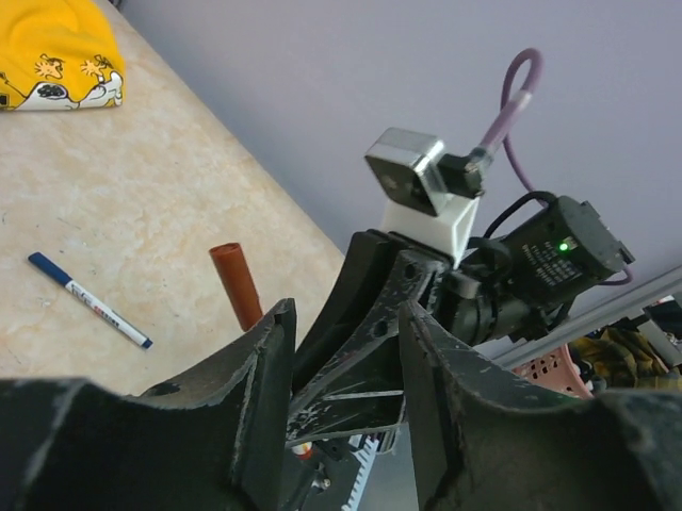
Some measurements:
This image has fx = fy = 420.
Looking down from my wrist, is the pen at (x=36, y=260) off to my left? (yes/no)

yes

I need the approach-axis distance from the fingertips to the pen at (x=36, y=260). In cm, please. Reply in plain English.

About 16.8 cm along the axis.

